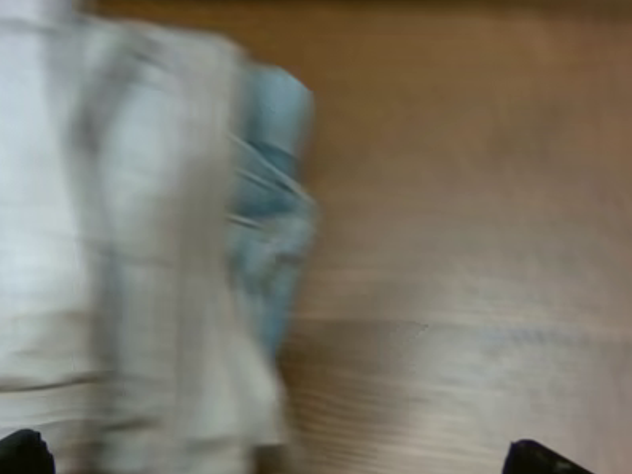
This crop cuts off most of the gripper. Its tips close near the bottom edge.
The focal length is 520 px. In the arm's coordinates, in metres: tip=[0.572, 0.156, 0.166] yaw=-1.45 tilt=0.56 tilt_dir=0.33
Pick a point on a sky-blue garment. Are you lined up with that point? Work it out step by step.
Sky-blue garment: at (273, 210)
Going straight down, the gripper lands at: (317, 374)
Error right in the picture ~ -0.015 m
Error up in the picture ~ 0.069 m
Picture right, in the arm's axes = (cos(yaw), sin(yaw)) = (cos(-1.45), sin(-1.45)) = (0.121, -0.993)
Picture up, in the arm's axes = (-sin(yaw), cos(yaw)) = (0.993, 0.121)
Move = error right * picture right + error up * picture up = -0.015 * (0.121, -0.993) + 0.069 * (0.993, 0.121) = (0.067, 0.023) m
Target = tip + move = (0.572, 0.156) + (0.067, 0.023) = (0.639, 0.179) m
Length of the move = sqrt(0.067**2 + 0.023**2) = 0.071 m
Lined up (within 0.02 m)? 0.071 >= 0.02, so no
